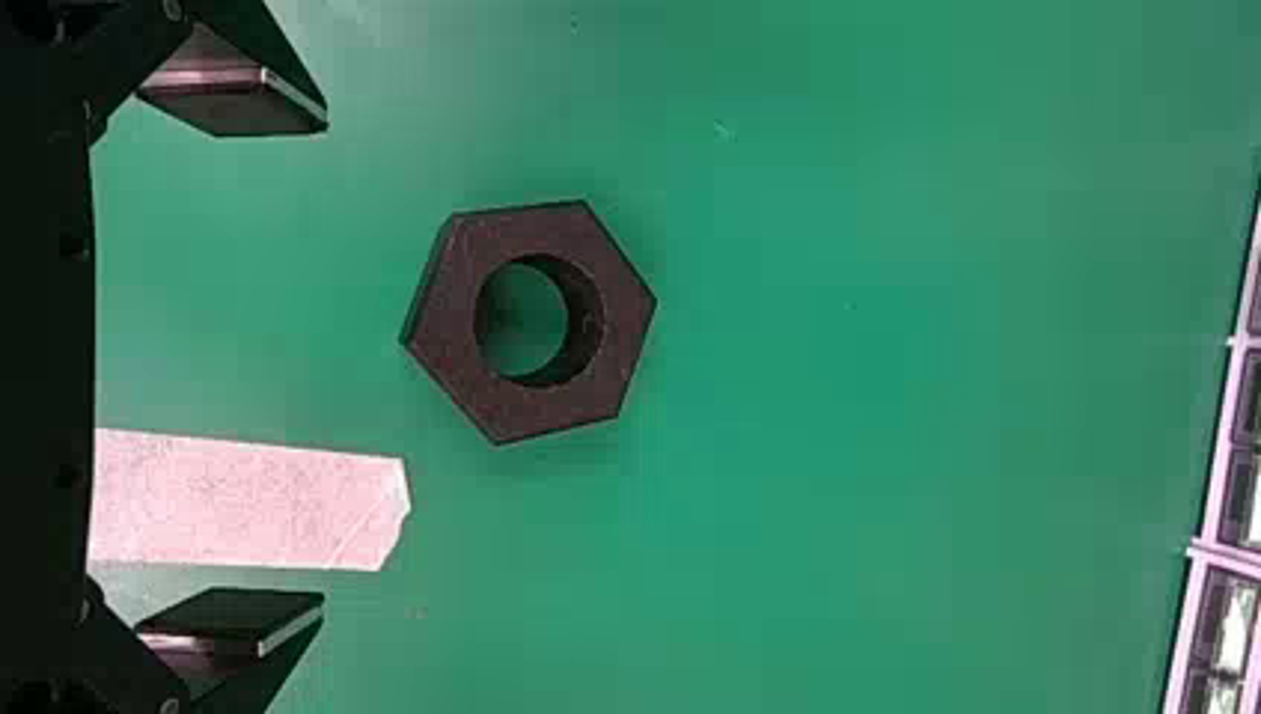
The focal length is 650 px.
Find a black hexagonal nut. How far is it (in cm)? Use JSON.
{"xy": [554, 236], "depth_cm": 24.4}
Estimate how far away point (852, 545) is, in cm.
37.1
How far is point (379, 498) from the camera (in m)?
0.27
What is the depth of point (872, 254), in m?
0.37
